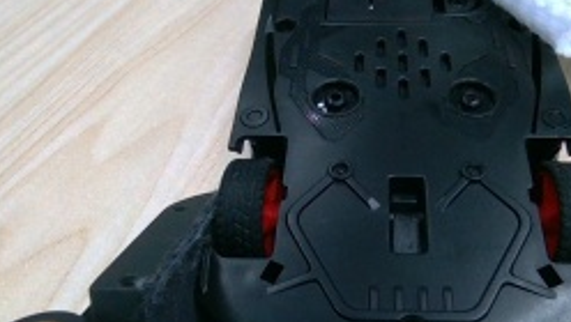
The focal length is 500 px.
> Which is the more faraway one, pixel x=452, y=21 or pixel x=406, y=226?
Pixel x=452, y=21, it's more distant.
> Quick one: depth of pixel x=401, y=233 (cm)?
Estimated at 7.5 cm.
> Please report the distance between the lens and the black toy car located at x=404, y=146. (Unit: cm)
The camera is 8.1 cm from the black toy car located at x=404, y=146.
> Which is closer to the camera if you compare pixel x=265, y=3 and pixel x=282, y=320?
Pixel x=282, y=320 sits closer.
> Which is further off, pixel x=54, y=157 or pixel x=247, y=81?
Pixel x=54, y=157 is further away.
